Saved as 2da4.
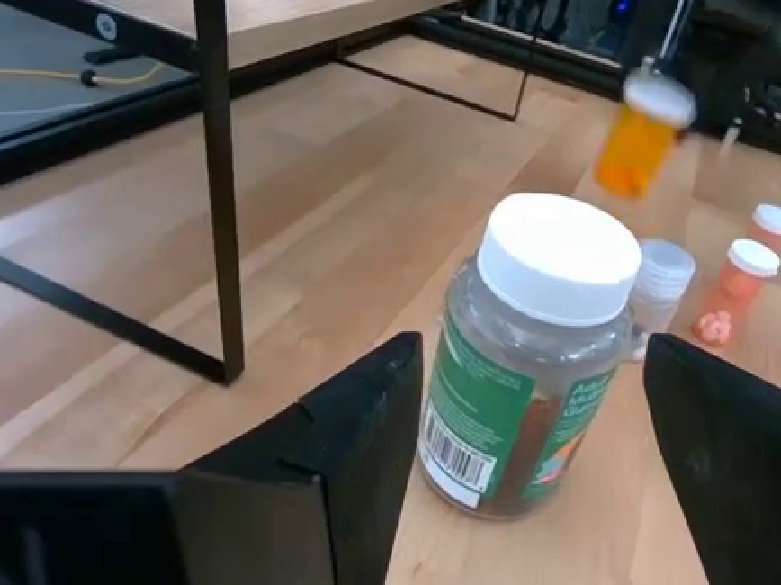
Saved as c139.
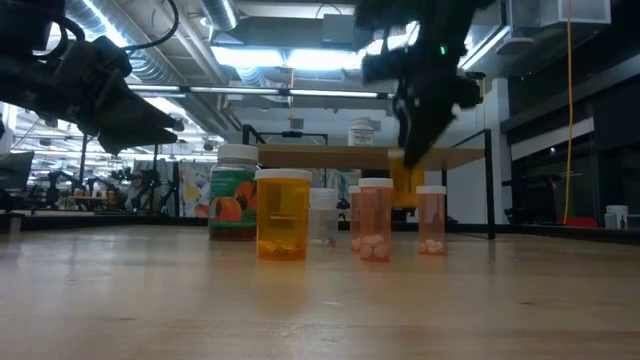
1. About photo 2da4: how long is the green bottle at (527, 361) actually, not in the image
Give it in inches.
4.8
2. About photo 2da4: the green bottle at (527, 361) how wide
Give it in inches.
2.3
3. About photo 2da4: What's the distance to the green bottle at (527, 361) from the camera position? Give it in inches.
7.1
